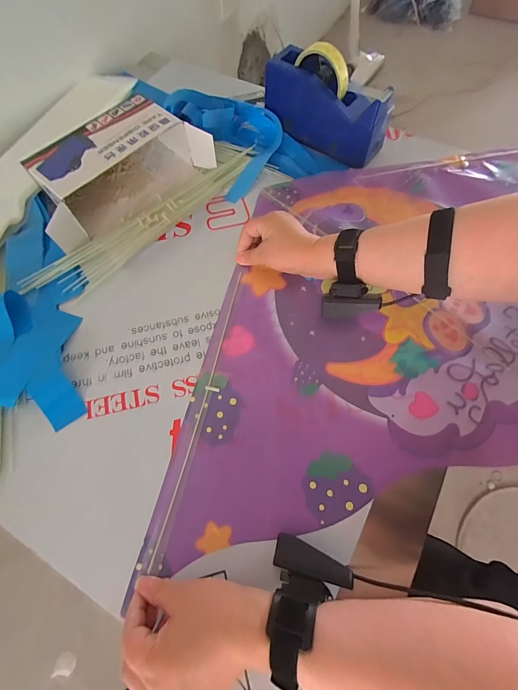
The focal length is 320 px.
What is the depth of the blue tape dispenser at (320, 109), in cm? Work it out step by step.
Endpoints: (265, 80), (385, 133)
True span ≈ 20.7 cm
Apparent span = √((385 - 265)² + (133 - 80)²) = 131 px
Depth = focal length · true span / apparent span = 320 · 20.7 / 131 = 50.6 cm
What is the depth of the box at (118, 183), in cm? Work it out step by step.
Endpoints: (46, 233), (210, 135)
True span ≈ 28.8 cm
Apparent span = √((210 - 46)² + (233 - 135)²) = 191 px
Depth = focal length · true span / apparent span = 320 · 28.8 / 191 = 48.3 cm
